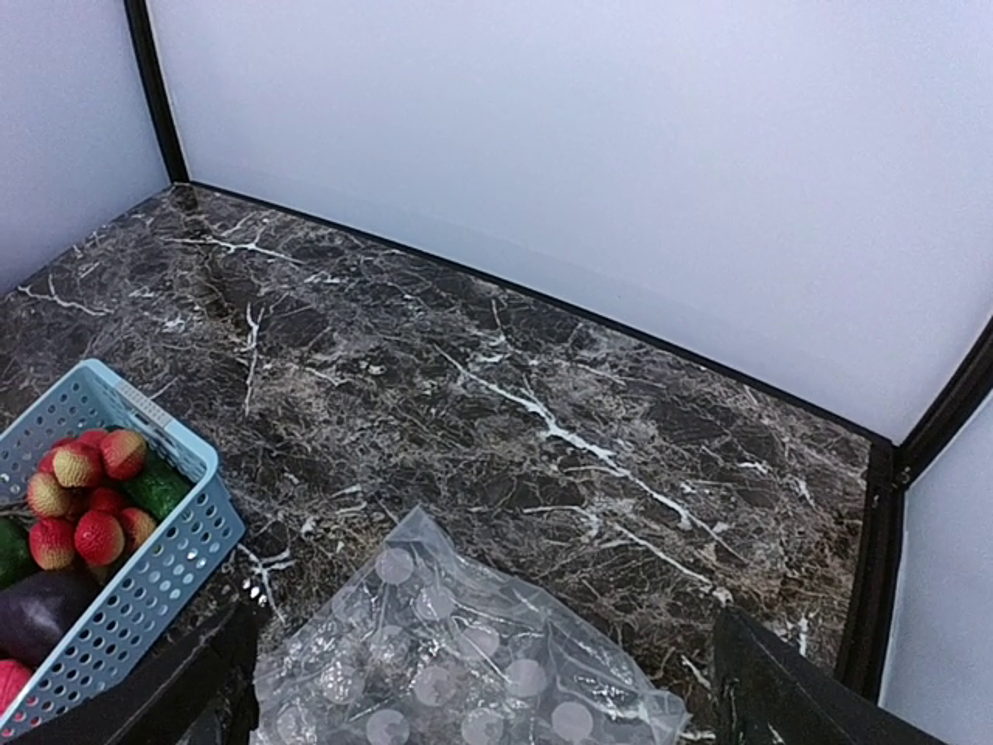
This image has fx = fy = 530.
### From the camera's perspective, does the dark purple eggplant seen at (42, 606) sit right or left of the hand?
left

### Tell me which way the basket seen at (160, 578) should move sideways to be centred in the frame.
right

### In relation to the limp bag seen at (436, 647), is the dark purple eggplant seen at (42, 606) right or left in the image?
left

